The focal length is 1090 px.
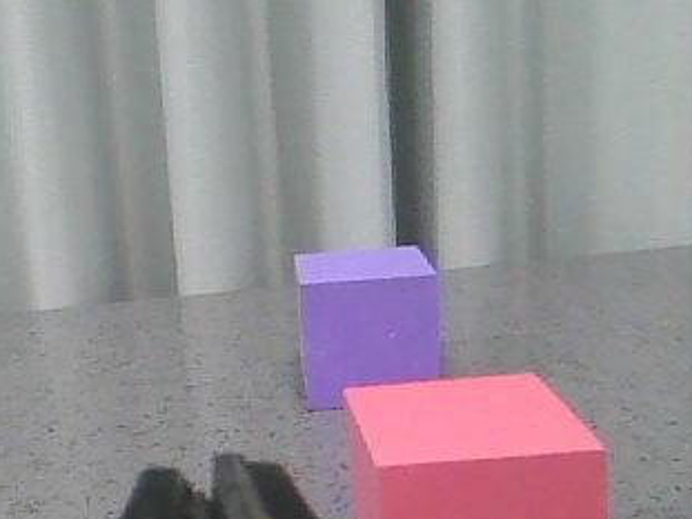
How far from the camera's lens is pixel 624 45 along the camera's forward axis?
2.434ft

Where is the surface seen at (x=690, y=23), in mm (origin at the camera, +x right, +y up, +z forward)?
(214, 148, 729)

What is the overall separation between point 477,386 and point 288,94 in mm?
416

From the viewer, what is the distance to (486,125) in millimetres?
731

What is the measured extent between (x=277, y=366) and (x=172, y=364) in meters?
0.058

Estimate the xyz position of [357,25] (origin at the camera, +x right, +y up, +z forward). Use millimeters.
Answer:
(6, 147, 697)

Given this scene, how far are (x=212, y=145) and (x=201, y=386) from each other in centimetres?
21.6

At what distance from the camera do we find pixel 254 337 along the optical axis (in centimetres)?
60.9

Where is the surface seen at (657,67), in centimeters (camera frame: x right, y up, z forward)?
(19.7, 12.2, 74.1)

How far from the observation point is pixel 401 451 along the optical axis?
0.963 feet

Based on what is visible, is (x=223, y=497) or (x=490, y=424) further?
(x=490, y=424)

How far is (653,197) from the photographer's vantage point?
762 millimetres

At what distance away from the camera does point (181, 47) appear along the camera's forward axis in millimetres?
678

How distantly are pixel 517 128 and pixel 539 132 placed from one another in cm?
2.1

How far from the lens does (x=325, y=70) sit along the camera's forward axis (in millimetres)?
709

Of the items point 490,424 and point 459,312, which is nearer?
point 490,424

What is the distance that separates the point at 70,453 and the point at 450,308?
0.267 m

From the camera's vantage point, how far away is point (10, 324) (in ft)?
2.196

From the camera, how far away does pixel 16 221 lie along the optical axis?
70.2 cm

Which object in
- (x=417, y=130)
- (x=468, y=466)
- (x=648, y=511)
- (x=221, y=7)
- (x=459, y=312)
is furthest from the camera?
(x=417, y=130)

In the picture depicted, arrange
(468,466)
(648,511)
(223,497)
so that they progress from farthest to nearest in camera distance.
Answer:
(648,511), (468,466), (223,497)

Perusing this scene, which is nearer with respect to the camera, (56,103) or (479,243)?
(56,103)

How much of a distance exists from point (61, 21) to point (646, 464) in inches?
17.50
